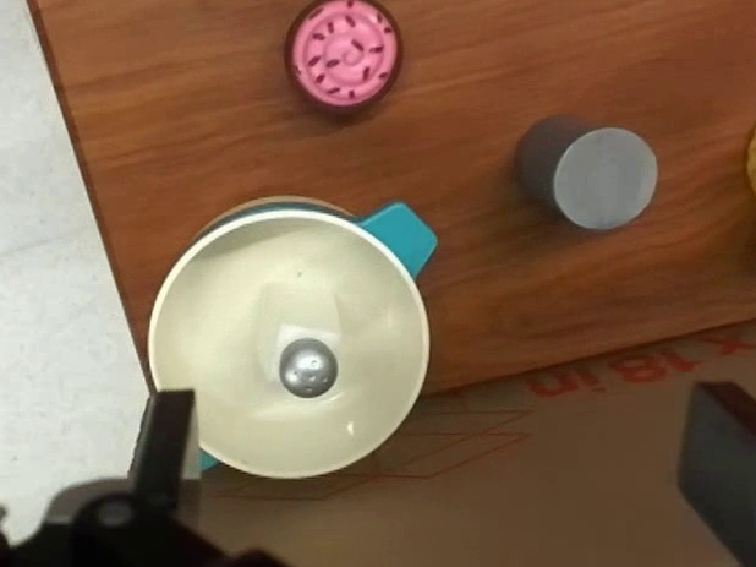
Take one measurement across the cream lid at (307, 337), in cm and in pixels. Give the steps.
Physical span: about 12.3 cm
Endpoints: (148, 335), (429, 339)
Span in pixels = sqrt((429 - 148)^2 + (339 - 335)^2) = 281 px
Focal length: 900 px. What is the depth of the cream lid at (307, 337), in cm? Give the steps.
Distance = focal length * physical span / span in pixels = 900 * 12.3 / 281 = 39.4 cm
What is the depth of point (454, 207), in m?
0.437
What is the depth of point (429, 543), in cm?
34.6
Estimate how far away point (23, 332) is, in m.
1.253
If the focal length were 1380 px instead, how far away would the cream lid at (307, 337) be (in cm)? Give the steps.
Distance = focal length * physical span / span in pixels = 1380 * 12.3 / 281 = 60.4 cm
